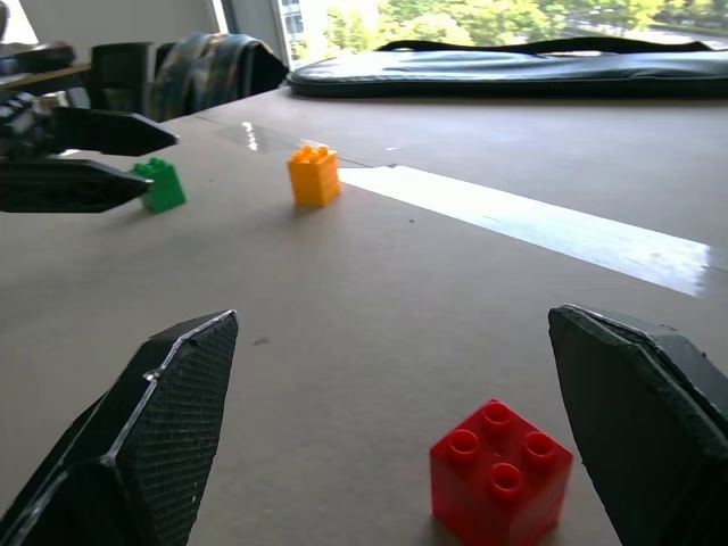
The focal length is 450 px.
Give me the depth of the spot at pixel column 259, row 478. Give it in inches. Number only.
=> 7
What's the camera depth reading for the spot at pixel column 494, row 485 (inches)? Number only.
=> 5
what is distance of the spot at pixel column 419, row 150 to the camera
Give it in inches. Number only.
=> 19
Based on this photo, what's the distance between the spot at pixel column 259, row 478 and the spot at pixel column 279, row 229 (inches)? Number only.
=> 8
distance the spot at pixel column 419, row 150 and the spot at pixel column 126, row 420
Give it in inches. Number only.
=> 18
